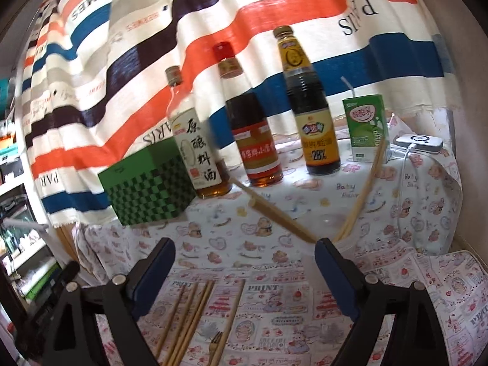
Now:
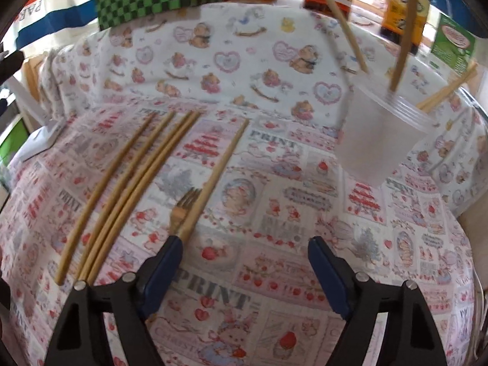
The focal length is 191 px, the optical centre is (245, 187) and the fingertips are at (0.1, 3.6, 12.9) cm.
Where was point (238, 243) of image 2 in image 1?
[248, 354]
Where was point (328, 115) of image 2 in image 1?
[298, 251]
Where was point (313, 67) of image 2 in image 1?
[270, 230]
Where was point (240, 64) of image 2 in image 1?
[226, 243]
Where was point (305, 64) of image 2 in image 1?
[265, 230]
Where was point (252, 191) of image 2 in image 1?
[252, 326]
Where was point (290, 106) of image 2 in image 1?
[270, 257]
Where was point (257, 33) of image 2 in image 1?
[227, 222]
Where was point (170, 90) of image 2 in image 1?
[189, 265]
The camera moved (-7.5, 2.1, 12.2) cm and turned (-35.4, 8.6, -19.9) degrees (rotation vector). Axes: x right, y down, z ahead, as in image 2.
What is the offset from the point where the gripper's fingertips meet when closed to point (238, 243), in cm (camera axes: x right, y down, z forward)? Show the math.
Same point in image 1: (248, 354)
Lens distortion: too large to triangulate
Estimated depth ≈ 13.2 cm
Right of the camera = (x - centre x) × depth / focal length = (238 - 245) × 13.2 / 191 = -0.5 cm
Down from the camera = (y - centre y) × depth / focal length = (243 - 187) × 13.2 / 191 = 3.9 cm
Offset = (right, down, depth) - fingertips = (-0.5, 3.9, 13.2) - (0.1, 3.6, 12.9) = (-0.6, 0.3, 0.3) cm
Is that point where the fingertips would close? yes
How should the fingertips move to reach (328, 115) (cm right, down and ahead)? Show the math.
Same point in image 1: (298, 251)
Lens distortion: too large to triangulate
Estimated depth ≈ 22.2 cm
Right of the camera ≈ 10.9 cm
Down from the camera ≈ -9.5 cm
Offset = (right, down, depth) - fingertips = (10.9, -9.5, 22.2) - (0.1, 3.6, 12.9) = (10.8, -13.1, 9.3) cm
Is that point where the fingertips would close? no
